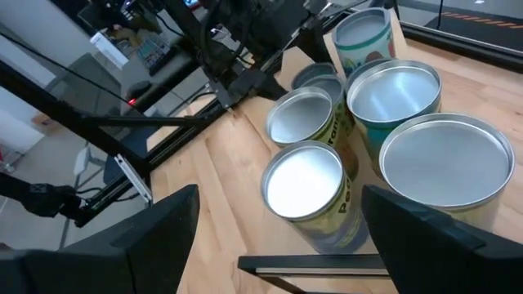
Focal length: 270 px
From the camera, how far is the smaller can seen at (x=306, y=180)? (Unit: cm) No need to be exact. Digits only. 20
real length of the smaller can seen at (x=306, y=180)? (Unit: cm) No need to be exact. Digits only. 10
Let's figure out how wide the smaller can seen at (x=306, y=180) is. (Unit: cm) No need to be exact. Digits only. 6
I'd like to know the distance between the smaller can seen at (x=306, y=180) and the silvery-topped can seen at (x=362, y=35). (Unit: cm) No need to be exact. Digits only. 19
Estimate depth: the silvery-topped can seen at (x=362, y=35). (Unit: cm) No need to be exact. Digits only. 30
